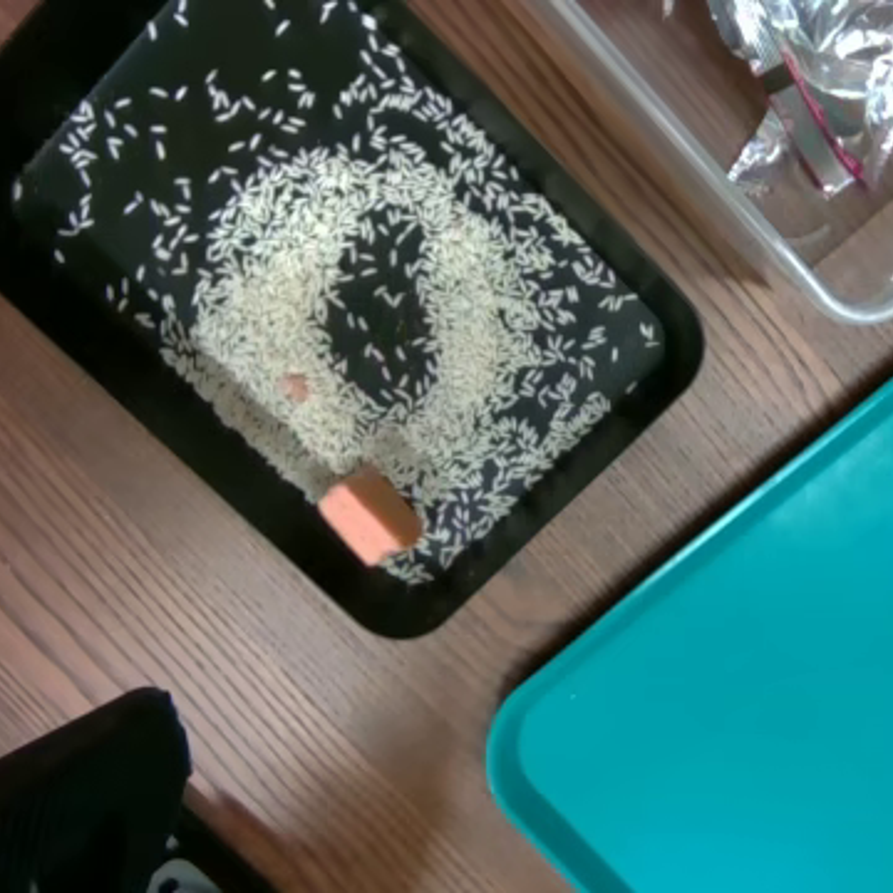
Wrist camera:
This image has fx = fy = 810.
Seen from the wrist camera, the black tray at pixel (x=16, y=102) is offset from the fingertips by 22 centimeters left.
The gripper's vertical error to the black tray, expressed in its own frame, is 6 centimeters up.
The approach depth from the fingertips to the black tray is about 27 centimeters.
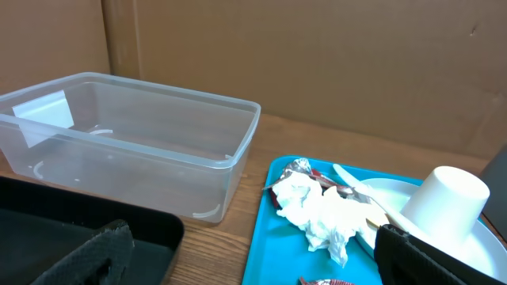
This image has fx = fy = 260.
Seen from the wrist camera, the plate at pixel (x=485, y=256) is offset from the fingertips by 28 centimeters right.
The gripper's vertical error to the plate at pixel (x=485, y=256), expressed in its own frame, is 19 centimeters down.
The approach depth from the fingertips to the plate at pixel (x=485, y=256) is about 15 centimeters.
